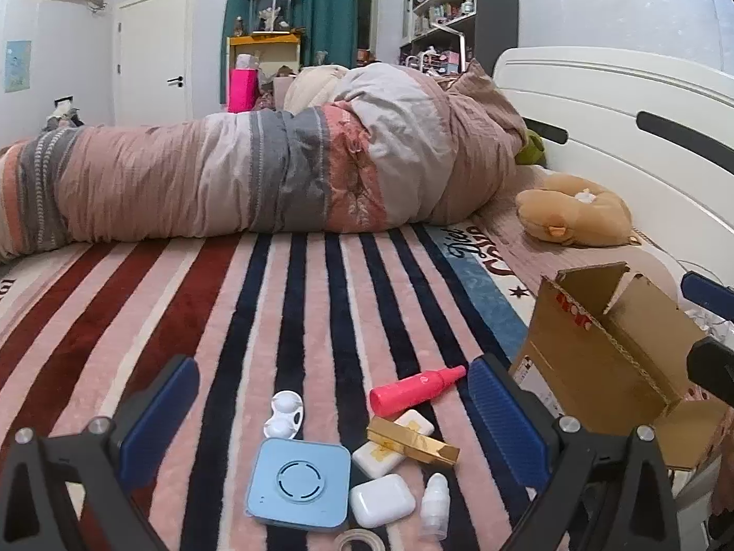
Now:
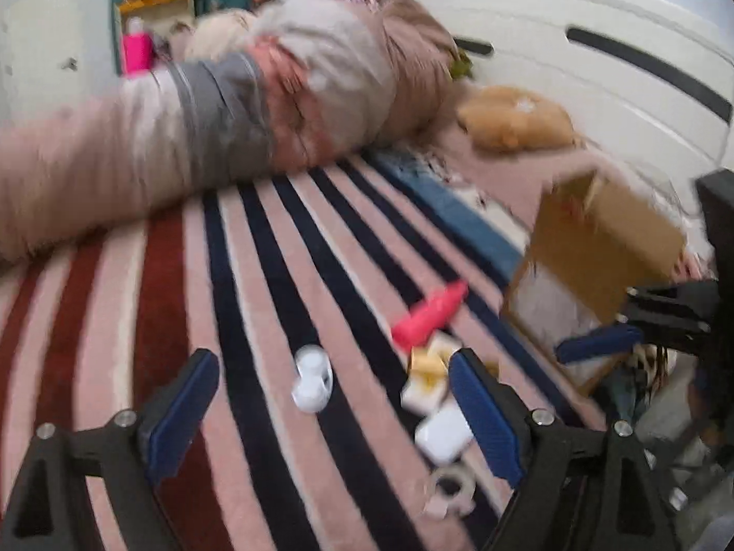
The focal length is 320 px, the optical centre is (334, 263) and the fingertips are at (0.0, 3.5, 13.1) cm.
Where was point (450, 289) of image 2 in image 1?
[446, 370]
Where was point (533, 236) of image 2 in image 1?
[530, 328]
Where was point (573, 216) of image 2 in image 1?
[566, 311]
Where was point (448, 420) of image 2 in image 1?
[387, 490]
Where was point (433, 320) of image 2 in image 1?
[415, 394]
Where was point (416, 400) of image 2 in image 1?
[365, 461]
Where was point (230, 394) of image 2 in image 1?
[207, 405]
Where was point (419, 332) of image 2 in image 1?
[396, 401]
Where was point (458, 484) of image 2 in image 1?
[370, 549]
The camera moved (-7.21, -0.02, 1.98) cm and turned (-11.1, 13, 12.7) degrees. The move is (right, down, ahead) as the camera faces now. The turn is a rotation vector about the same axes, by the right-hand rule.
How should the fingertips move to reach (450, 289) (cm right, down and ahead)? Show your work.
Match in image 1: (446, 370)
Lens distortion: small
Corrected for the turn = (446, 370) rotated by (11.1, -13, -12.7) degrees = (379, 284)
Shift in x = 379 - 450 = -71 px
Pixels from centre = 379 - 334 = 45 px
Depth = (focal length × move right - pixels from centre × move ahead) / shift = (320 × (-7.21) - 45 × 1.98) / (-71) = (-2307.2 - 89.1) / (-71) = -2396.3 / (-71) = 33.8 cm
Right of the camera ≈ 12.9 cm
Down from the camera ≈ 2.9 cm
From the fingertips = (right, down, depth) - fingertips = (12.9, 2.9, 33.8) - (0.0, 3.5, 13.1) = (12.9, -0.6, 20.7) cm
Between the fingers? no
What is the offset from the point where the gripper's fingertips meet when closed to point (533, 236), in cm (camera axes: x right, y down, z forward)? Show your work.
Match in image 1: (530, 328)
Lens distortion: significant, but it mostly cancels in the depth
Corrected for the turn = (530, 328) rotated by (11.1, -13, -12.7) degrees = (442, 230)
Shift in x = 442 - 533 = -91 px
Pixels from centre = 442 - 334 = 108 px
Depth = (focal length × move right - pixels from centre × move ahead) / shift = (320 × (-7.21) - 108 × 1.98) / (-91) = (-2307.2 - 213.84) / (-91) = -2521.04 / (-91) = 27.7 cm
Right of the camera ≈ 20.2 cm
Down from the camera ≈ -2.7 cm
From the fingertips = (right, down, depth) - fingertips = (20.2, -2.7, 27.7) - (0.0, 3.5, 13.1) = (20.2, -6.2, 14.6) cm
Between the fingers? no
